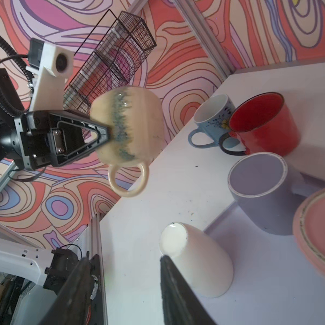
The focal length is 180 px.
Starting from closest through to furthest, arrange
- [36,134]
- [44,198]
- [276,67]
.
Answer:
[36,134] → [276,67] → [44,198]

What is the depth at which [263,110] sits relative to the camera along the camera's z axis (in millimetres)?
408

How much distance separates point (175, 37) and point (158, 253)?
25.50 inches

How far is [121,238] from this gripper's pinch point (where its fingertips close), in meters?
0.491

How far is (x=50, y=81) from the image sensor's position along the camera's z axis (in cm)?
20.3

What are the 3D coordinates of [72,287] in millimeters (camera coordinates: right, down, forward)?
(-35, 46, 66)

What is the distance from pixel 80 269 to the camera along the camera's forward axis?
76 millimetres

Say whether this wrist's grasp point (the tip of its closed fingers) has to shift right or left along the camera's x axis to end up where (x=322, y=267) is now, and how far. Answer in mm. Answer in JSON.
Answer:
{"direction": "right", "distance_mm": 141}

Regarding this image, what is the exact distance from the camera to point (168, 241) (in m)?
0.288

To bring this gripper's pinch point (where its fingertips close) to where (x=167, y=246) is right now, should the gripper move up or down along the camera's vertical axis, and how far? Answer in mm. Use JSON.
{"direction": "down", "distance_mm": 69}

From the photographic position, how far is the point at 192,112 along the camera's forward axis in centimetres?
76.6

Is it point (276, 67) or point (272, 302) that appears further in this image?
point (276, 67)

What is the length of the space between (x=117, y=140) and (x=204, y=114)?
0.319 meters

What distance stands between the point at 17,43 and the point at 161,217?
64.9 cm

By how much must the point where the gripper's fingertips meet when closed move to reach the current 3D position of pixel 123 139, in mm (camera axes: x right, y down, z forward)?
(-23, -75, 112)

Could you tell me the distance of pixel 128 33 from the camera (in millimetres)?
544

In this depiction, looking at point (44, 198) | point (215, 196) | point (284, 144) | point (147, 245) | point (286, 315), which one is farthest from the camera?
point (44, 198)

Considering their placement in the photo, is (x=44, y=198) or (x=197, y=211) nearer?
(x=197, y=211)

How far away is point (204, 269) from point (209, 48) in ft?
2.213

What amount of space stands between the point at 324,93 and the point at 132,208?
1.661 feet

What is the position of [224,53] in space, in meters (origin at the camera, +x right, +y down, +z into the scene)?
(0.207, -0.364, 0.708)

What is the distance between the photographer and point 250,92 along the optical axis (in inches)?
22.49

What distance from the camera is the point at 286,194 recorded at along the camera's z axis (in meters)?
0.263

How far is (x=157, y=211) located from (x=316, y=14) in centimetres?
52.7

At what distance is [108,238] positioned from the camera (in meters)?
0.585

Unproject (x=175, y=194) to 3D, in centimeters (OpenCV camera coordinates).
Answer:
(2.9, 8.1, 50.6)

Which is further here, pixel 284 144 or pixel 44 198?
pixel 44 198
